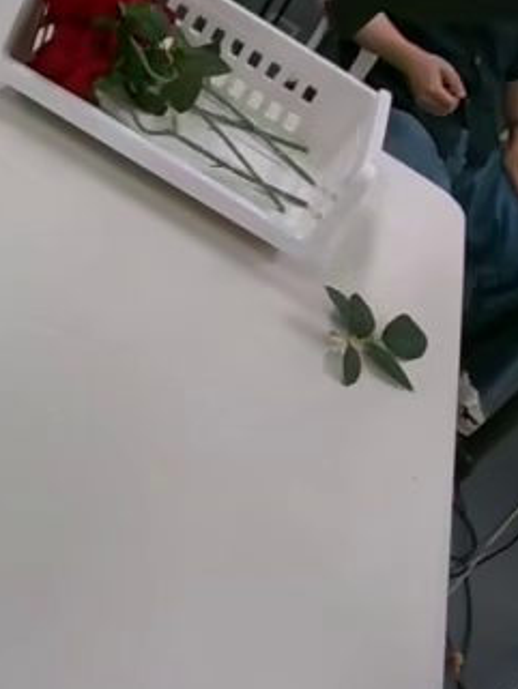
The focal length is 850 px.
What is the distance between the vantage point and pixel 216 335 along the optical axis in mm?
686

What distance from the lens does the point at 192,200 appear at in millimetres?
804

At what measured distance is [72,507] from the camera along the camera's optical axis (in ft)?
1.672

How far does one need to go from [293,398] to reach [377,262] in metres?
0.278

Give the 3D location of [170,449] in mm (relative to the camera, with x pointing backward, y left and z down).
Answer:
(-579, 58, 68)

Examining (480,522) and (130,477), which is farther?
(480,522)

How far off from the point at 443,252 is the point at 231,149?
295mm

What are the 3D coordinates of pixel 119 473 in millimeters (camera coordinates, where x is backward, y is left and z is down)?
(-544, 86, 78)

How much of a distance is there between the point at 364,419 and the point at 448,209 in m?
0.504

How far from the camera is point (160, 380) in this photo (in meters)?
0.616

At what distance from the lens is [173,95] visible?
80.5 centimetres

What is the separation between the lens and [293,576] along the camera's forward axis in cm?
55.9

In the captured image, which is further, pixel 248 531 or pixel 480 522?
pixel 480 522

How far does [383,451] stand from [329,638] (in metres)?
0.186

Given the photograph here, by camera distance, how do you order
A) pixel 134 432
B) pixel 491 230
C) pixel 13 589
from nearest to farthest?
1. pixel 13 589
2. pixel 134 432
3. pixel 491 230

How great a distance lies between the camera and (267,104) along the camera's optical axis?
3.167ft

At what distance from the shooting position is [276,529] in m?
0.578

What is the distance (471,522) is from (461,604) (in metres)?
0.204

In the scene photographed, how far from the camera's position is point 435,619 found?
1.955 ft

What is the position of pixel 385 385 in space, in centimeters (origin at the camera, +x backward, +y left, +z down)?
(-75.9, -11.3, 3.4)

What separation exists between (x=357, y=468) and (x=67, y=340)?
0.239 metres

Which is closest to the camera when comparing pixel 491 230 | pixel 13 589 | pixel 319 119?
pixel 13 589
